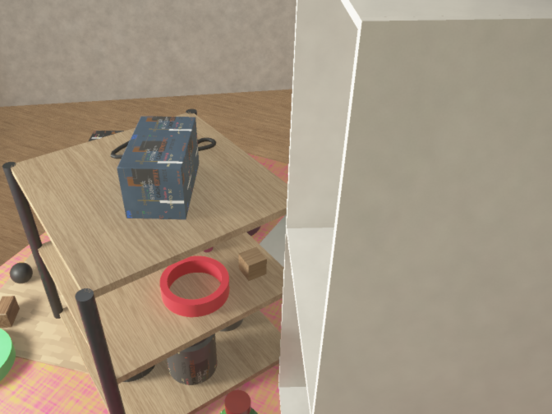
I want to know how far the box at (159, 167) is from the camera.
0.573m.

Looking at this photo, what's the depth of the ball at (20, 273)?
0.924m.

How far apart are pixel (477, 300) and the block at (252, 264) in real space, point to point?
0.435m.

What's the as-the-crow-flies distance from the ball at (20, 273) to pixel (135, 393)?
0.344m.

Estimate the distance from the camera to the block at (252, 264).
0.732m.

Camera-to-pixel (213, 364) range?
0.774m.

